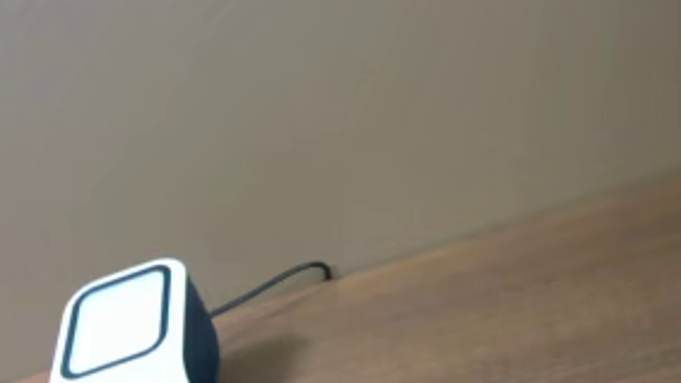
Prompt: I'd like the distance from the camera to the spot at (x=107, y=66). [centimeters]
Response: Maybe 60.6 cm.

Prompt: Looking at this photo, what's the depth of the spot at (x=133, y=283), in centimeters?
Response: 55.2 cm from the camera.

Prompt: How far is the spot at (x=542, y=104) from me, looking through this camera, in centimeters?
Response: About 58.1 cm.

